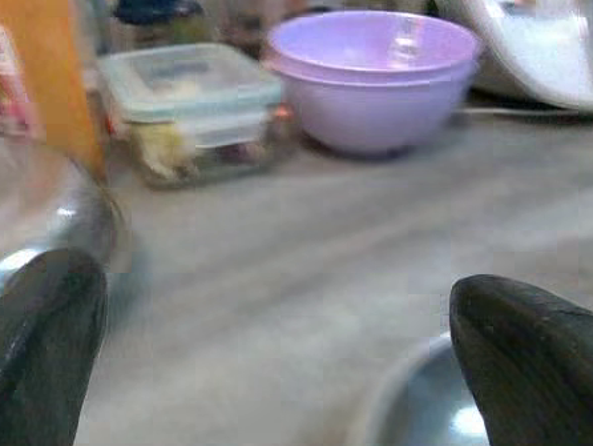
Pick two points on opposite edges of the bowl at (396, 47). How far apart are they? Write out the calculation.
Physical size ≈ 14.3 cm
Edges: (267, 47), (481, 47)
Size in the image = 481 - 267 = 214 px
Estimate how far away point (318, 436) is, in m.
0.182
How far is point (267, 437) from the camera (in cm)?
18.3
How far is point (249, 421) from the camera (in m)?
0.188
